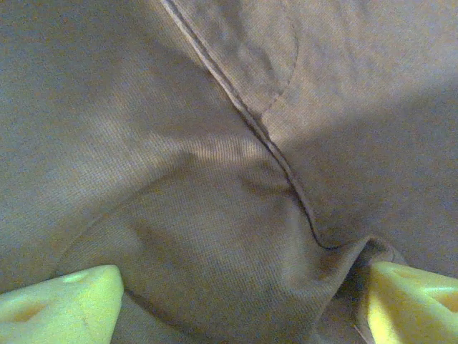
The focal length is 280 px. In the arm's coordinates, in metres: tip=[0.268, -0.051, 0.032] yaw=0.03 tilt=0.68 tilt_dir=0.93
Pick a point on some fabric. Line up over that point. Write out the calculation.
Fabric: pixel (237, 152)
Where the gripper would land: (236, 278)
Gap right in the picture ≈ 0.003 m
Gap up in the picture ≈ 0.043 m
Picture right, in the arm's axes = (cos(yaw), sin(yaw)) = (cos(0.03), sin(0.03)) = (1.000, 0.030)
Picture up, in the arm's axes = (-sin(yaw), cos(yaw)) = (-0.030, 1.000)
Move = gap right × picture right + gap up × picture up = 0.003 × (1.000, 0.030) + 0.043 × (-0.030, 1.000) = (0.002, 0.043) m
New position = tip + move = (0.268, -0.051) + (0.002, 0.043) = (0.270, -0.008) m
Distance to move = √(0.002² + 0.043²) = 0.043 m
Lined up to begin with (within 0.02 m)? 0.043 ≥ 0.02, so no
